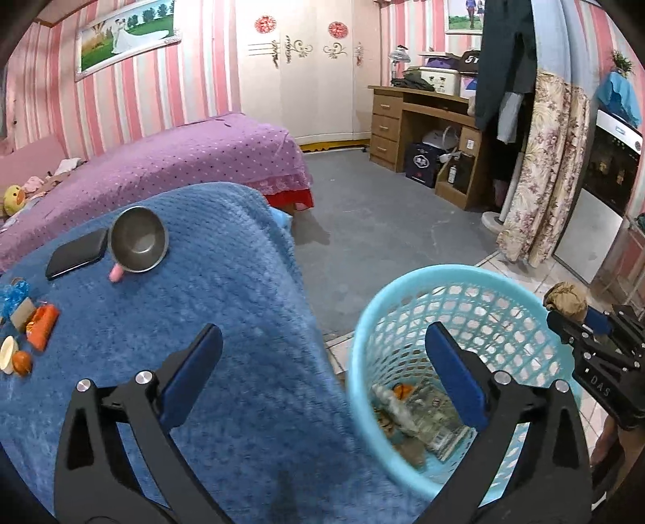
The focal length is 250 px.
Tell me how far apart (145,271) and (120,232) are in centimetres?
6.0

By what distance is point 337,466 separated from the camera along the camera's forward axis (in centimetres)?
11.5

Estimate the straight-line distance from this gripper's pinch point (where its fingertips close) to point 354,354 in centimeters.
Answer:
6.6

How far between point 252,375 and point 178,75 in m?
3.027

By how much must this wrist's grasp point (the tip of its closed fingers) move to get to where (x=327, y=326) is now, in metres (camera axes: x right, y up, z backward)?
(0.017, -0.198, -0.675)

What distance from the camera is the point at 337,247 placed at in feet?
3.764

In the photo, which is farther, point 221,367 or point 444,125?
point 444,125

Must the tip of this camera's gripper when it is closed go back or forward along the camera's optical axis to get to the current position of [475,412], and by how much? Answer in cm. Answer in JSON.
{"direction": "back", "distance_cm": 7.4}

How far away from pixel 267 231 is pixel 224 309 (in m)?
0.223

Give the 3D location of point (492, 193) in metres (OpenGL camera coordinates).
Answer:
(1.207, 0.449, -1.433)

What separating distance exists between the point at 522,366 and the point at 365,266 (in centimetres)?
83.6

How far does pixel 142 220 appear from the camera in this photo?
25.1 centimetres

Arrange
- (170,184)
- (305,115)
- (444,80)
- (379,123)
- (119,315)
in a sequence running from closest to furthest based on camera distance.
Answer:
(119,315) < (170,184) < (444,80) < (379,123) < (305,115)

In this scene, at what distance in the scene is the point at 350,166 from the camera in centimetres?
206.9

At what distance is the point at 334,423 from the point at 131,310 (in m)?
0.227

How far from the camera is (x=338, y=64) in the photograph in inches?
78.99

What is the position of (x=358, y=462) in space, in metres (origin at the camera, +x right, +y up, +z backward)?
(0.023, -0.132, -0.118)

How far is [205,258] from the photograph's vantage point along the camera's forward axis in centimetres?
26.3

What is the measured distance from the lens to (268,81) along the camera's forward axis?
1.855 m

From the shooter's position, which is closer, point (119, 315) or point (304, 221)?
point (119, 315)

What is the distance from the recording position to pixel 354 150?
2506 mm

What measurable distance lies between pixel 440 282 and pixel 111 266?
43.4 cm

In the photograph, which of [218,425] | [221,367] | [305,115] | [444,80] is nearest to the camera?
[218,425]

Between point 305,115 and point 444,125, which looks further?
point 305,115

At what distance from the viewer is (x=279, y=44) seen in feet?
5.467

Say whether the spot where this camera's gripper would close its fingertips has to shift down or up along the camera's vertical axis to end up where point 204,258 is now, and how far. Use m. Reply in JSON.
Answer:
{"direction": "up", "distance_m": 0.032}

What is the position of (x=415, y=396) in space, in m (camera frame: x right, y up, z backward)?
(0.150, -0.227, -0.336)
